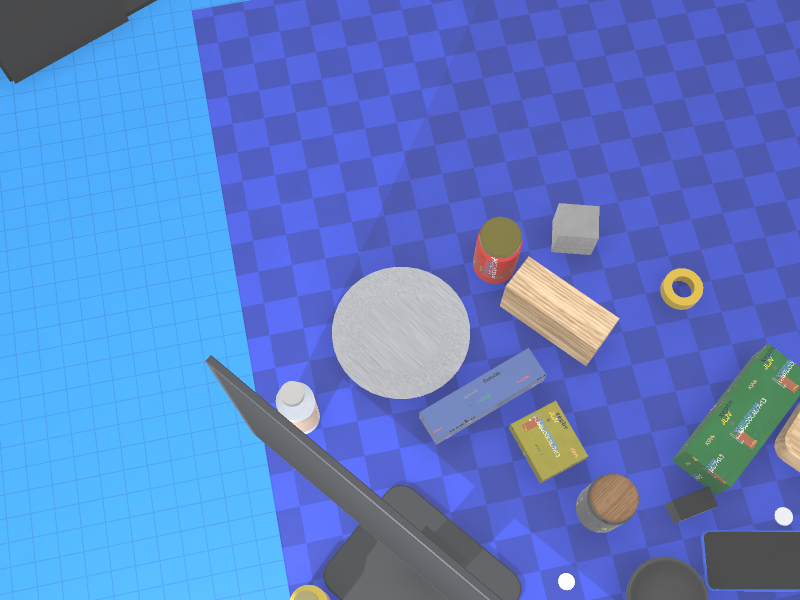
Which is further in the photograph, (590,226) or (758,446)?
(590,226)

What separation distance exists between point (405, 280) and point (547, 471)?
33.3cm

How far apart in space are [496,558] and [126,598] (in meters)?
1.141

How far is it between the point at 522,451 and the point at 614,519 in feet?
0.582

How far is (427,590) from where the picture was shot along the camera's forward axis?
4.334 feet

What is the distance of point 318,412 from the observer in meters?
1.380

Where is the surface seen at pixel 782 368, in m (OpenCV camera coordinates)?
(0.508, 0.091, 1.357)

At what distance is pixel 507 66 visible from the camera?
1585mm

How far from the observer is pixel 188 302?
2.395 m

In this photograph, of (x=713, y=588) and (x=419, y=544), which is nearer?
(x=419, y=544)

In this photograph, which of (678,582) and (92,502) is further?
(92,502)

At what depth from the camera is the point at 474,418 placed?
1.374 metres

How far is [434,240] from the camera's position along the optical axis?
149.0cm

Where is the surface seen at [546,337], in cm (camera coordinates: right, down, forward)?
(20.6, 5.3, 143.7)

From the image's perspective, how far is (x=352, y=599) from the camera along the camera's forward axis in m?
1.317

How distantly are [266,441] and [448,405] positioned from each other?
0.280 m

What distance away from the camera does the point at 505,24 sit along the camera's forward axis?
63.36 inches
